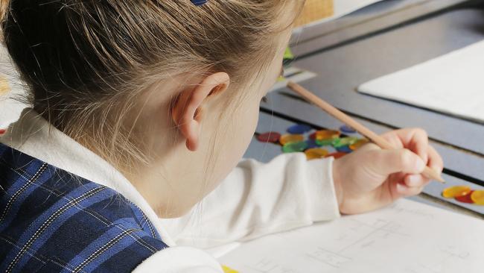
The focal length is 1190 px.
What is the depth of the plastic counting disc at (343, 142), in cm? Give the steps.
Edge pixels: (332, 143), (358, 139)
Actual span ≈ 2.3 cm
Span in the image = √((358 - 332)² + (143 - 139)²) = 26 px
Depth = focal length · actual span / span in the image = 1190 · 2.3 / 26 = 105.3 cm
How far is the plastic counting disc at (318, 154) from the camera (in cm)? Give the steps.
Edge pixels: (305, 154), (328, 151)
Actual span ≈ 2.1 cm
Span in the image = √((328 - 305)² + (154 - 151)²) = 23 px
Depth = focal length · actual span / span in the image = 1190 · 2.1 / 23 = 108.7 cm
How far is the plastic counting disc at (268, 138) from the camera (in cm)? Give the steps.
Edge pixels: (256, 136), (280, 137)
Actual span ≈ 2.2 cm
Span in the image = √((280 - 256)² + (137 - 136)²) = 24 px
Depth = focal length · actual span / span in the image = 1190 · 2.2 / 24 = 109.1 cm
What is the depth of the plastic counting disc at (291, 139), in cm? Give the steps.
Edge pixels: (279, 141), (303, 136)
Actual span ≈ 2.2 cm
Span in the image = √((303 - 279)² + (141 - 136)²) = 25 px
Depth = focal length · actual span / span in the image = 1190 · 2.2 / 25 = 104.7 cm
